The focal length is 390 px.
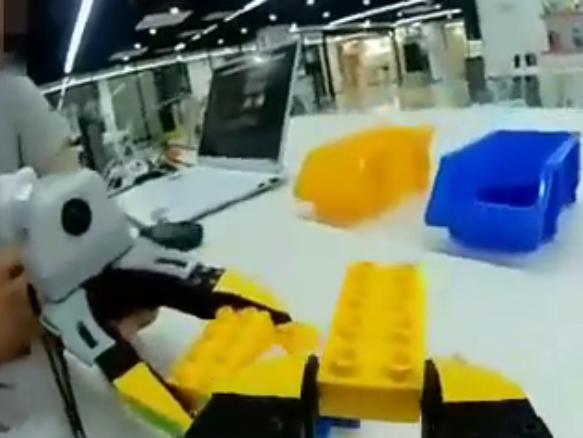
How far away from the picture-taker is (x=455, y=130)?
0.833 meters

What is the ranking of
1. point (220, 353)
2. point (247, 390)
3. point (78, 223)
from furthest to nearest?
point (78, 223), point (220, 353), point (247, 390)

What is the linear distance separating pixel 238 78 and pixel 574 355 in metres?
0.781

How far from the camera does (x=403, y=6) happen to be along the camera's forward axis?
4553 mm

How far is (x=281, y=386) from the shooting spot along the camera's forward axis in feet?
0.294

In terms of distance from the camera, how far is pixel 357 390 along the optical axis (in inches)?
4.00

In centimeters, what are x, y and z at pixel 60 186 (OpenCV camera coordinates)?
(-14.2, -1.5, 20.9)

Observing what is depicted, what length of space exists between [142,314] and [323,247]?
210 millimetres

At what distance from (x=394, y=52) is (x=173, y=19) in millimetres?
3137

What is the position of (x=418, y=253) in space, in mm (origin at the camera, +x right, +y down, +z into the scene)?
(118, 34, 353)

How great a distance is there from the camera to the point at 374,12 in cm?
466.0

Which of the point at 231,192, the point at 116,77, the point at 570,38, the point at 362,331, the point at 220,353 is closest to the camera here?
the point at 362,331

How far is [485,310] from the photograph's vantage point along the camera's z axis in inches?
9.83

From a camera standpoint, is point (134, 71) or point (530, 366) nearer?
point (530, 366)

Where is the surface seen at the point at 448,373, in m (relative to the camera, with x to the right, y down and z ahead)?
(0.041, 0.044, 0.097)

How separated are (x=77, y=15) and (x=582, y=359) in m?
5.706

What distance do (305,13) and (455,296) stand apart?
542.6cm

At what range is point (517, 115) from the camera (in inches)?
33.80

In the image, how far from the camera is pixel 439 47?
4.489 metres

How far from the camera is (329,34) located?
4.734 metres

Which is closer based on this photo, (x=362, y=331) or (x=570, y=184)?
(x=362, y=331)

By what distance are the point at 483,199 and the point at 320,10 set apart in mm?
5236

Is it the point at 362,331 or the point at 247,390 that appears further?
the point at 362,331
